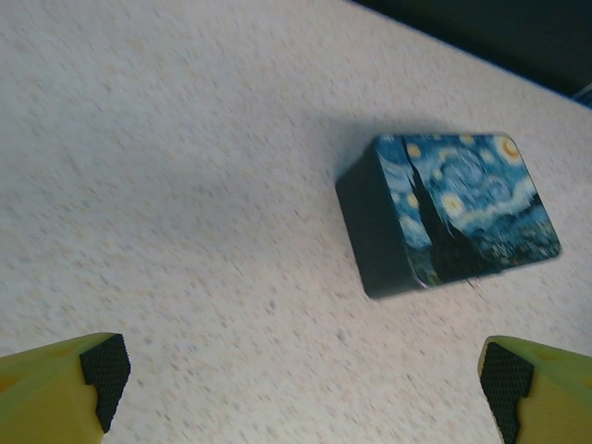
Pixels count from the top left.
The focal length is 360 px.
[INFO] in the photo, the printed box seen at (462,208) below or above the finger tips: above
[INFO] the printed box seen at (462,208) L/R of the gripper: right
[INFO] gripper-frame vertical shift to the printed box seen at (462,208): down by 2.1 inches
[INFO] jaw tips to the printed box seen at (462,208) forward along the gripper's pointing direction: 8.1 inches
